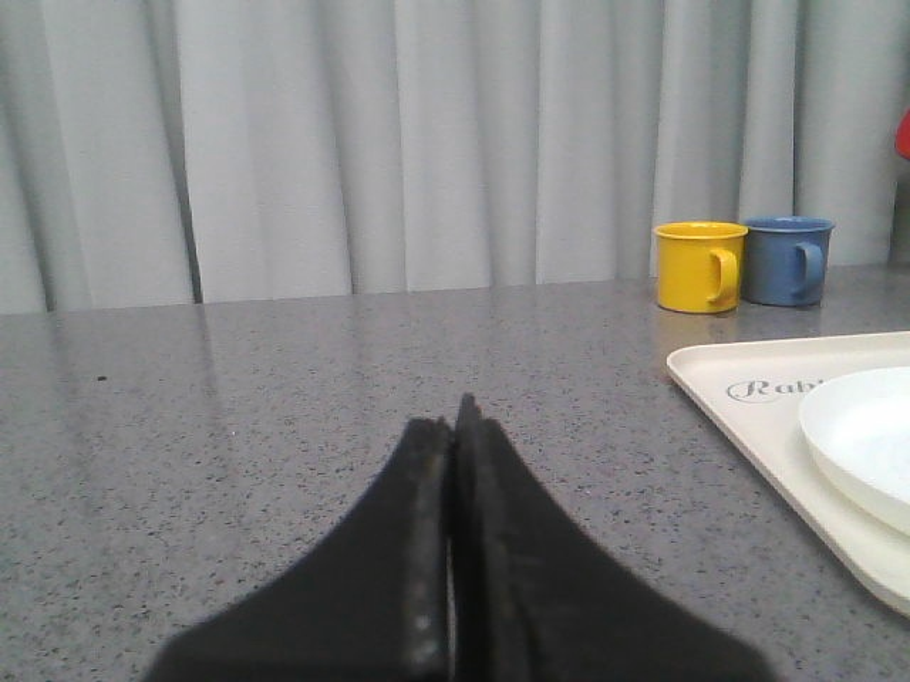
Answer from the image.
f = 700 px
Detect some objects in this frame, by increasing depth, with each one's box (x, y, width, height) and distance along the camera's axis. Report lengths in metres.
1. white plate: [799, 367, 111, 167], 0.361 m
2. beige tray: [667, 331, 243, 284], 0.425 m
3. yellow mug: [654, 222, 94, 91], 0.577 m
4. blue mug: [742, 216, 93, 89], 0.588 m
5. white curtain: [0, 0, 910, 313], 0.671 m

